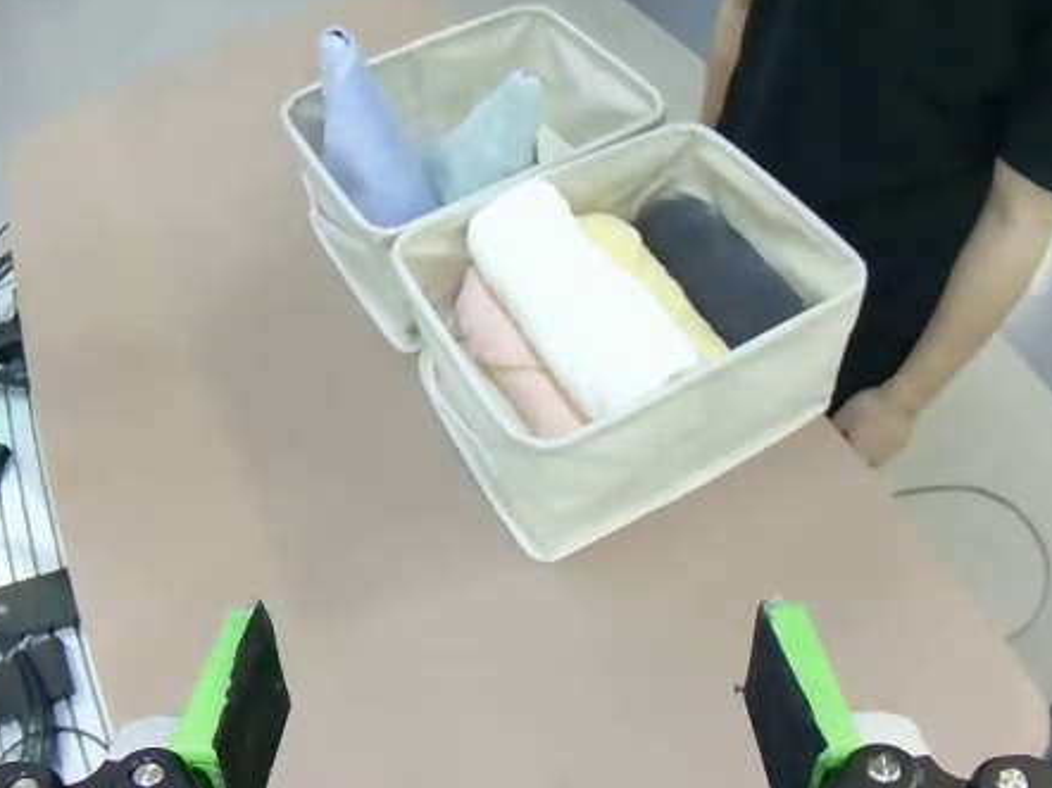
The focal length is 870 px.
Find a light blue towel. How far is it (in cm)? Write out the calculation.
Position in the image: (372, 163)
Opposite edges: (325, 149), (394, 112)
Apparent size = sqrt((394 - 325)^2 + (149 - 112)^2) = 78 px
Actual size: about 6.7 cm
Depth = focal length * actual size / apparent size = 870 * 6.7 / 78 = 74.7 cm
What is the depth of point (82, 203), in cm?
89.3
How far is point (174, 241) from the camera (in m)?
0.840
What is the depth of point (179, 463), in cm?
68.6
